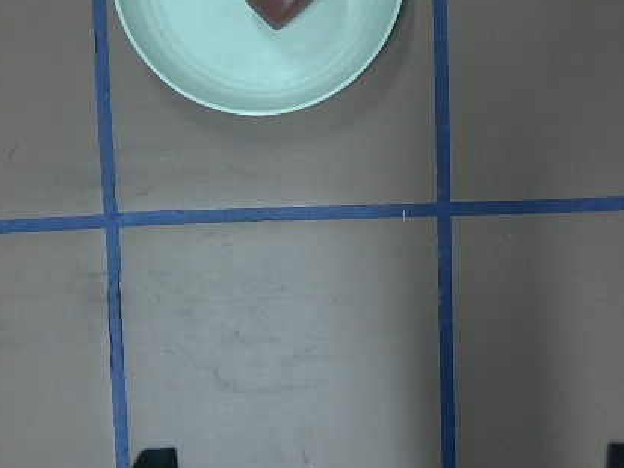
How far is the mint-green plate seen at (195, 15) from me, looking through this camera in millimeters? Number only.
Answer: 493
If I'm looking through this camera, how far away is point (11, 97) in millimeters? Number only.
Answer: 512
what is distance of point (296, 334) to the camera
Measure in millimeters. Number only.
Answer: 517
